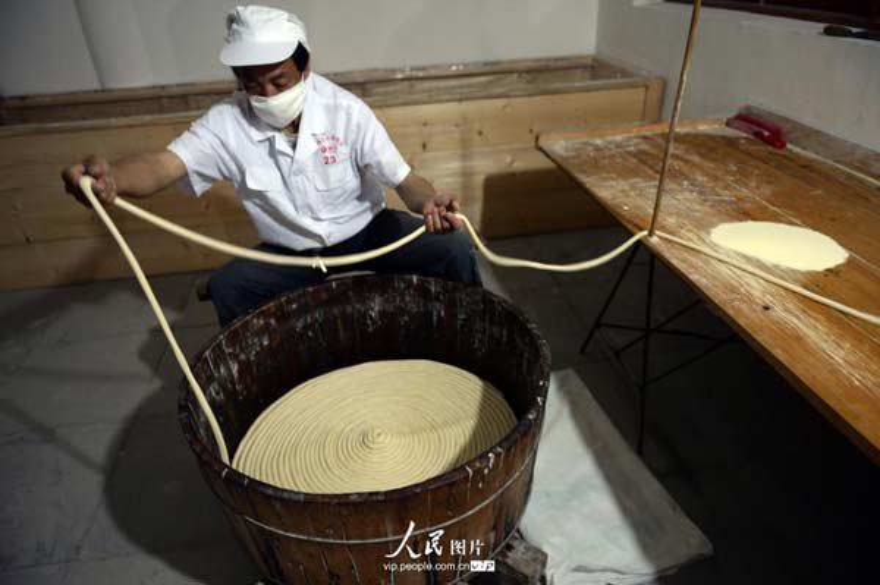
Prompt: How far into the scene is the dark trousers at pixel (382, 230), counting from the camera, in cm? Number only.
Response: 186.9

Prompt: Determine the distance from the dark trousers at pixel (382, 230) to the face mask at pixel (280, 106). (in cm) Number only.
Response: 46.9

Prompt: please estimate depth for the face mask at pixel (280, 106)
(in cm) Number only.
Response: 154.6

